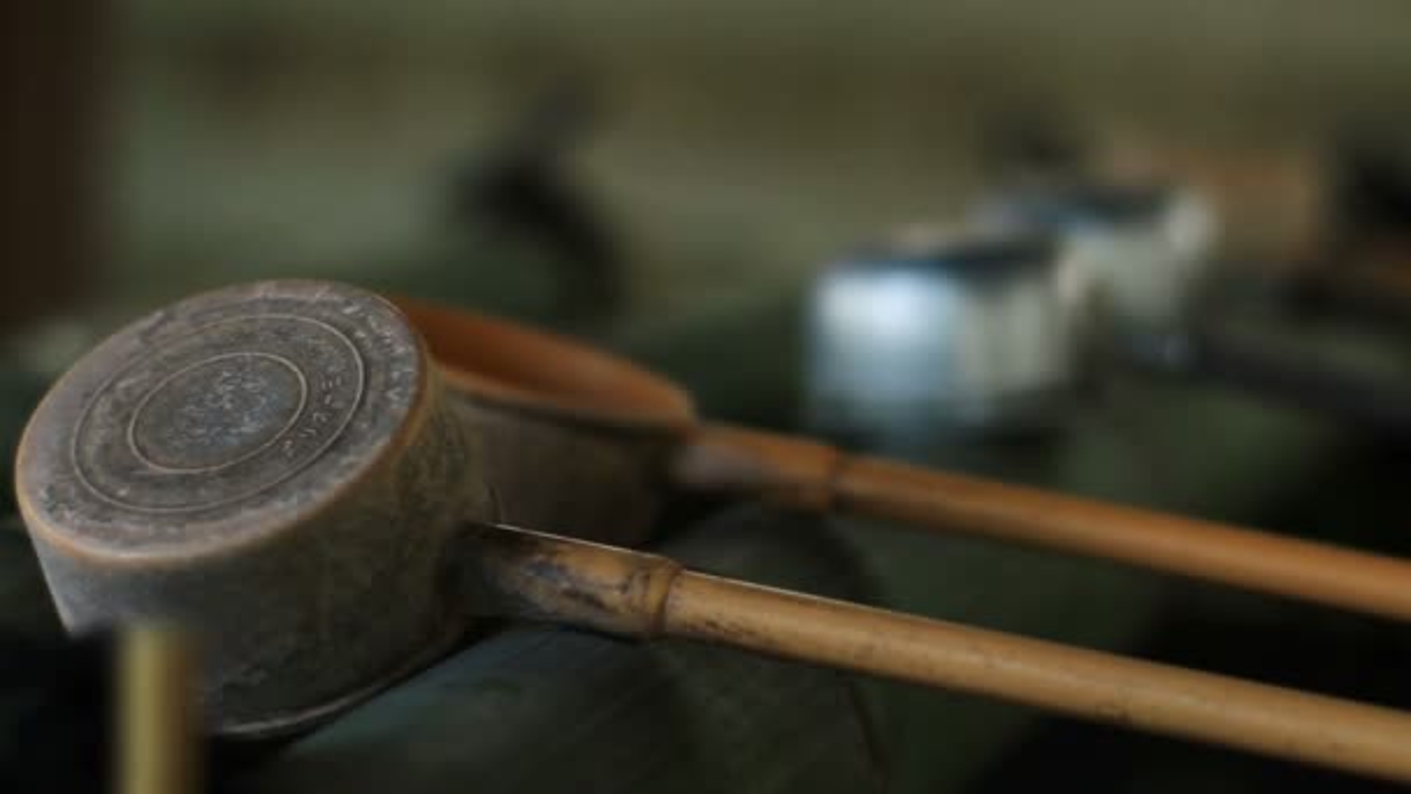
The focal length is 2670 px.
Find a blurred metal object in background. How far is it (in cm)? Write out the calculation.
Position in the image: (938, 337)
Endpoints: (808, 367), (1064, 309)
Size in pixels = sqrt((1064 - 808)^2 + (367 - 309)^2) = 262 px
Physical size: about 8.0 cm
Distance = focal length * physical size / size in pixels = 2670 * 8.0 / 262 = 81.5 cm
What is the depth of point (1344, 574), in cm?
61.8
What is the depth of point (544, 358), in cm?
73.5
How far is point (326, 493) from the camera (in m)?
0.526
